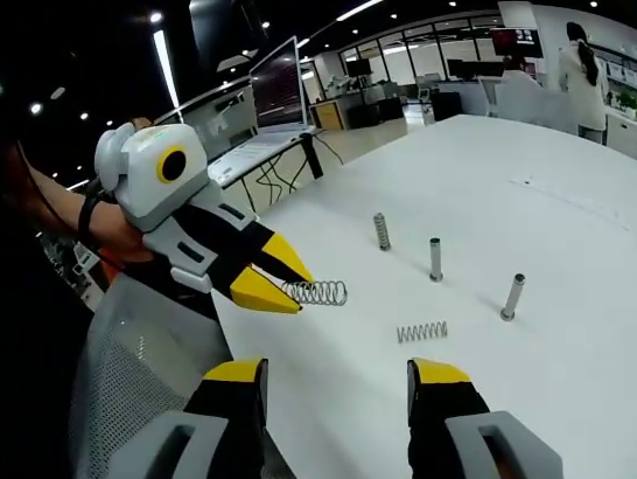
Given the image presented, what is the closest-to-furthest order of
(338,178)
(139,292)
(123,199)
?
1. (123,199)
2. (139,292)
3. (338,178)

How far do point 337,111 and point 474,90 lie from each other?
2.71 metres

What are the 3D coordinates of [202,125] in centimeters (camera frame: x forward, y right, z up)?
(499.7, -278.5, 273.7)

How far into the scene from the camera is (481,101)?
118.92 inches

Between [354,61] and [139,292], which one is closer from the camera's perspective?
[139,292]

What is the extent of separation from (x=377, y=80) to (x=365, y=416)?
615.8 cm

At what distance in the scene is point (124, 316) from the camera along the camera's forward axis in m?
0.22

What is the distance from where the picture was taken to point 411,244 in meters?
0.34

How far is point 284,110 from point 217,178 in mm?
250

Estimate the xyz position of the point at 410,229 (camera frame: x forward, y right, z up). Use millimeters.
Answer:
(369, 143, 17)

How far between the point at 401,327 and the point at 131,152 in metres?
0.29

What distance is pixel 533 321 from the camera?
0.17 meters

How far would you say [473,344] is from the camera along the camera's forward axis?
191mm

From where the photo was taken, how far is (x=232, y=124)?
5.15 m

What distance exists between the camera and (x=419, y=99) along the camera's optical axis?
4375 mm

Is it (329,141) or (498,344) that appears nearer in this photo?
(498,344)

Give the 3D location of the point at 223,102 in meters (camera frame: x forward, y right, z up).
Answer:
(4.934, -2.289, 3.281)

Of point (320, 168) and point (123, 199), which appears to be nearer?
point (123, 199)

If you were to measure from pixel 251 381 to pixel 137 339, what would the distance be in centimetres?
24.0

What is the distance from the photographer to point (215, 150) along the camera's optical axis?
5265 millimetres

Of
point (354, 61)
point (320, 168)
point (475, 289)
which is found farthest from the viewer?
point (354, 61)

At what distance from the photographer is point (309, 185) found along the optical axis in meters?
0.67

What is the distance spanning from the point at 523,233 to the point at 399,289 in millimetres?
214
